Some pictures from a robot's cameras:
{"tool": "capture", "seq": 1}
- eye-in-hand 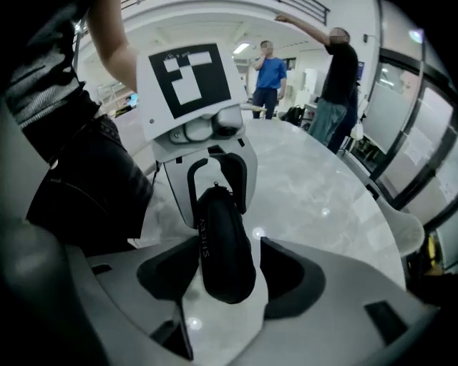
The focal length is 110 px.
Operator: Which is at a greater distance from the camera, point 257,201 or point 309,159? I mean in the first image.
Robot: point 309,159
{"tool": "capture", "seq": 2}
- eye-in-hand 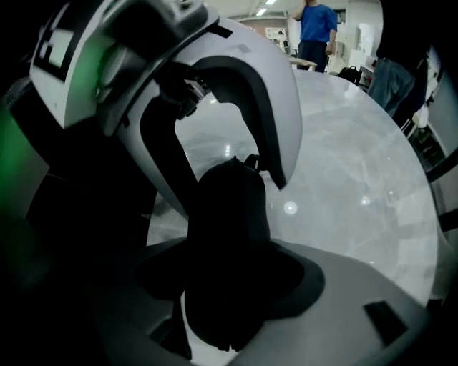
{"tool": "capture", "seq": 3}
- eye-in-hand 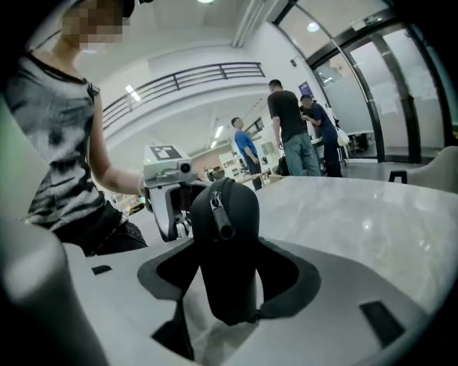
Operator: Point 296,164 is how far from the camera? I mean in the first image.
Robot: 291 mm
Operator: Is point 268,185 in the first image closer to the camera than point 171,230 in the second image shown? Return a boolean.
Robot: false
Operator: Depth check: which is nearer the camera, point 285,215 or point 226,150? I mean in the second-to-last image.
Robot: point 285,215
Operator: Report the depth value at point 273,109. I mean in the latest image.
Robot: 1025 mm
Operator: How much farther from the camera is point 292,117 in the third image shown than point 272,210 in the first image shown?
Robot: 794 mm
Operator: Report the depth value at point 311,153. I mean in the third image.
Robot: 1070 mm
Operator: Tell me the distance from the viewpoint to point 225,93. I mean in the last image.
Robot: 1992 mm
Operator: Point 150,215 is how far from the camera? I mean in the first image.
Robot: 193 mm
